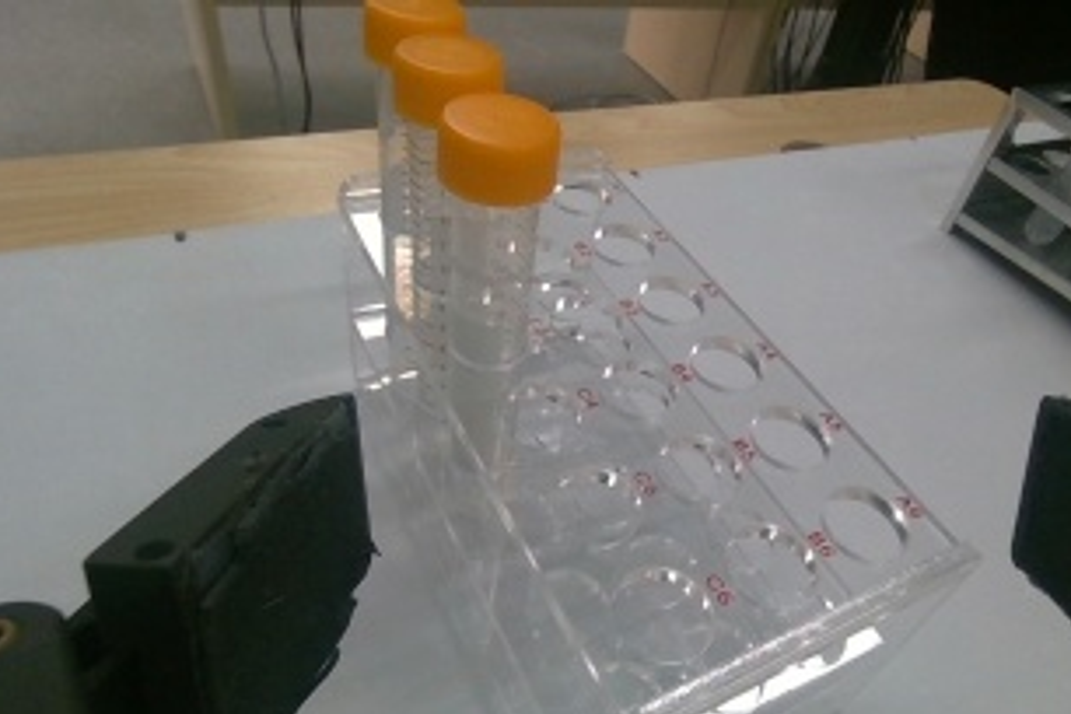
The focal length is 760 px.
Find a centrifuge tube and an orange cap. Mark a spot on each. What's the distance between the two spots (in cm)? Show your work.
Centrifuge tube: at (495, 131), depth ~ 12.5 cm
Orange cap: at (449, 64), depth ~ 13.9 cm
Offset across the image ~ 2.0 cm
Depth offset = 13.9 - 12.5 = 1.4 cm
Distance = sqrt(offset across the image**2 + depth offset**2) = sqrt(2.0**2 + 1.4**2) = 2.4 cm
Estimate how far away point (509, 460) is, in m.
0.145
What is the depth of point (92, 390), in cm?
22.5
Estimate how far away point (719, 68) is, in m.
1.796
